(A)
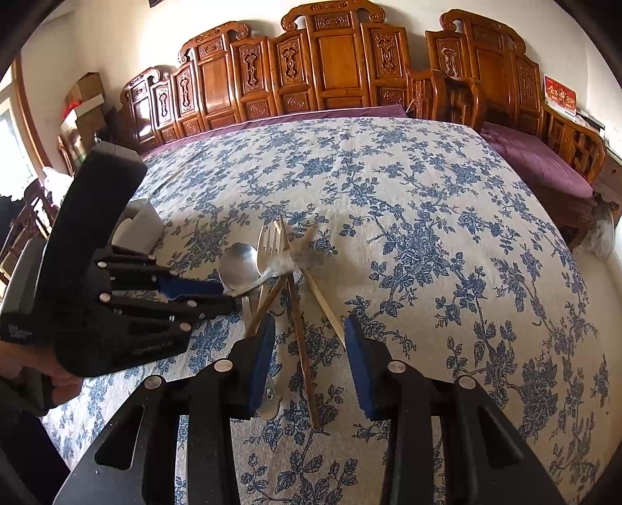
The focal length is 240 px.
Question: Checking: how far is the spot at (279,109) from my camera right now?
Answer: Roughly 107.6 cm

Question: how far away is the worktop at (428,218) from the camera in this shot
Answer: Roughly 23.5 cm

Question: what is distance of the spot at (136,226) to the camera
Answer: Roughly 24.6 cm

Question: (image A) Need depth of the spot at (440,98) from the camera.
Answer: Roughly 46.0 cm

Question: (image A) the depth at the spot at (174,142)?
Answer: Roughly 124.1 cm

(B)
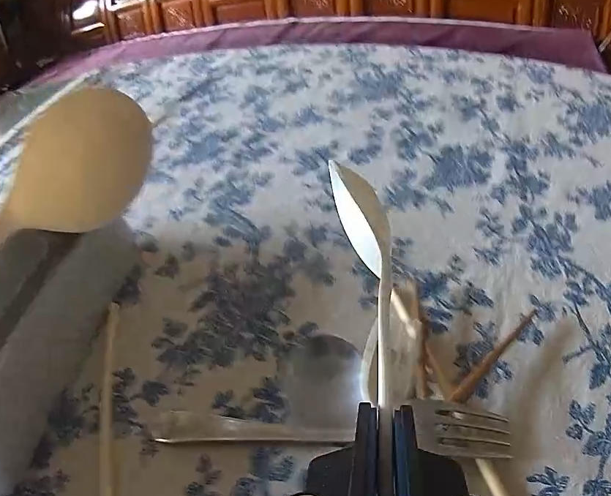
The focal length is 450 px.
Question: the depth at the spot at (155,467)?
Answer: Roughly 19.8 cm

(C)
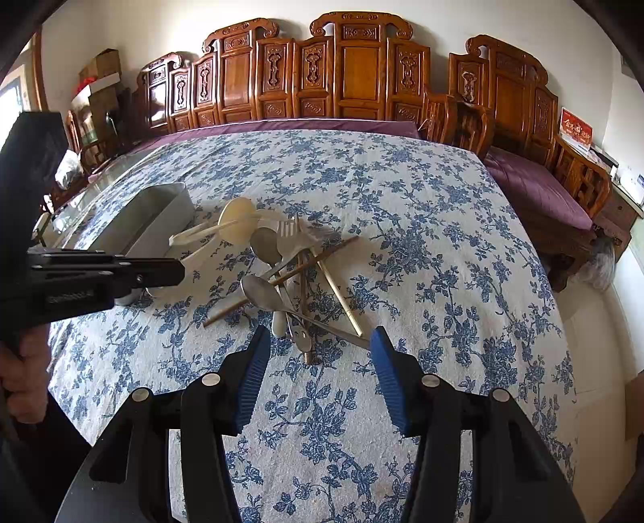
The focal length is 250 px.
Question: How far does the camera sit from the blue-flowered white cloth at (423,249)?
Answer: Roughly 29.3 cm

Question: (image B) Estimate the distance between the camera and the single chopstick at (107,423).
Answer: Roughly 22.0 cm

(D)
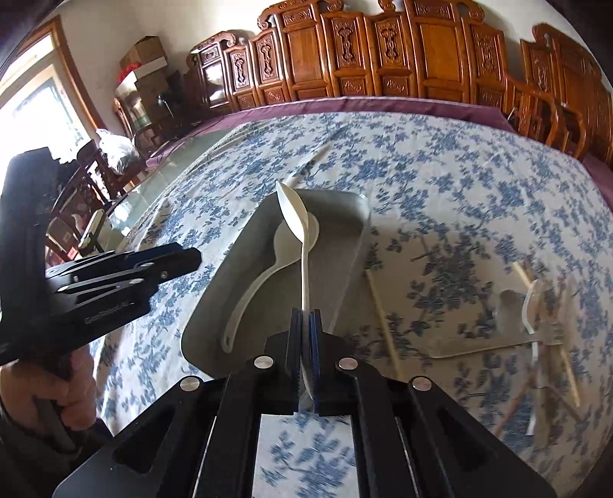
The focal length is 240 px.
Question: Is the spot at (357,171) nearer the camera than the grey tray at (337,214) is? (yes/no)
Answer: No

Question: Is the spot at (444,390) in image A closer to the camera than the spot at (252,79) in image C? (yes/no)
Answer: Yes

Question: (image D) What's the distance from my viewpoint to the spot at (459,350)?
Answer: Roughly 16.2 cm

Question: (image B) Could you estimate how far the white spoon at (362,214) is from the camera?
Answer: Roughly 16.0 cm

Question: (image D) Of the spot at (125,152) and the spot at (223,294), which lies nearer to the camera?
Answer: The spot at (223,294)

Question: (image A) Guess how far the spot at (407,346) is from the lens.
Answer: Roughly 15.2 cm

